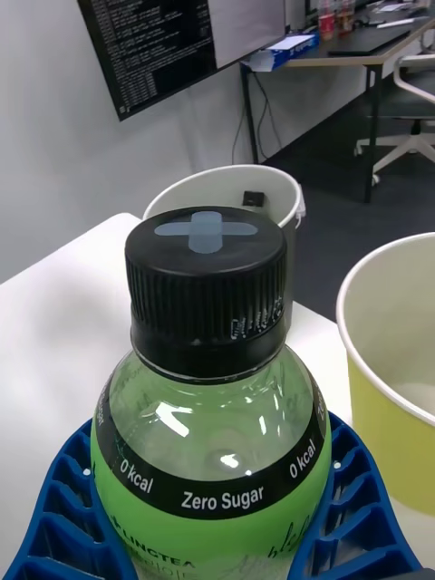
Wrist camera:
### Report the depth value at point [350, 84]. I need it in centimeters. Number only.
287.5

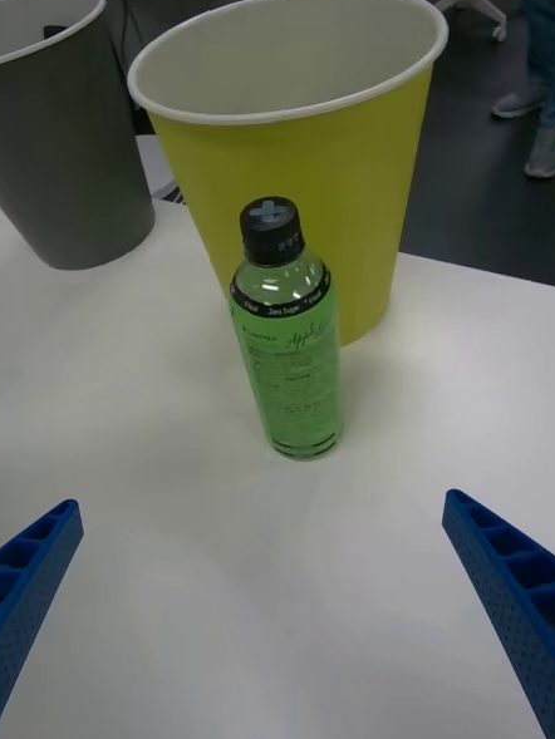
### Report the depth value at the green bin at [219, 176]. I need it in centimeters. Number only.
30.5

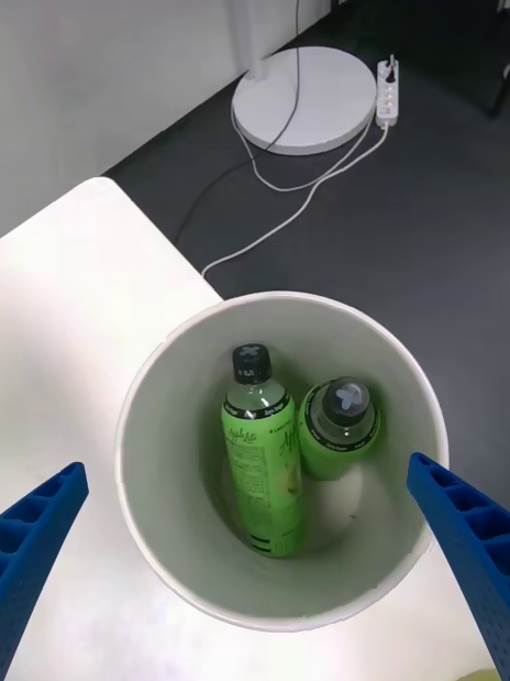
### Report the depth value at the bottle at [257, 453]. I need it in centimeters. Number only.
35.5

